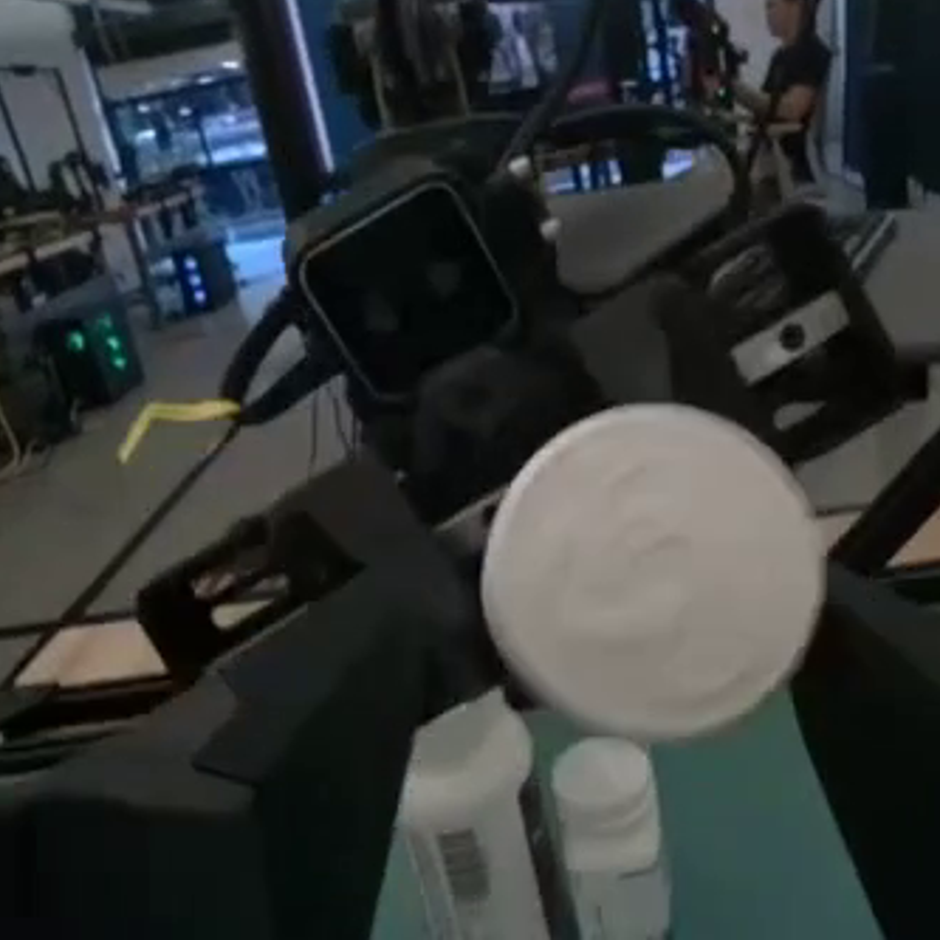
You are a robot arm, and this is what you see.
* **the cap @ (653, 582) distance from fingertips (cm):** 1.8
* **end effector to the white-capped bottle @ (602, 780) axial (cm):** 18.6
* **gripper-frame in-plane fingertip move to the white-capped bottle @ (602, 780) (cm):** right 2.1, down 18.5
